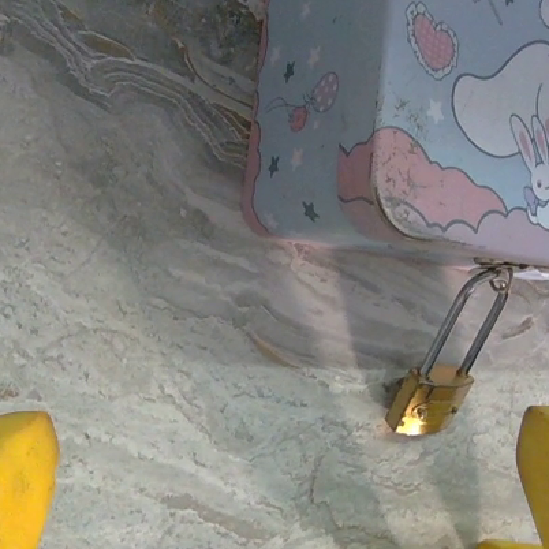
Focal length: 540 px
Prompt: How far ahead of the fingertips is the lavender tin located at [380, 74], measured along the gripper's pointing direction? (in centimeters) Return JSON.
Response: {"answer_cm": 6.1}

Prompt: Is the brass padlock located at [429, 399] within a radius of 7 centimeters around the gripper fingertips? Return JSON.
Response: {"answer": false}

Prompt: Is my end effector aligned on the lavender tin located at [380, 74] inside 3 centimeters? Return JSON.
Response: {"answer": false}

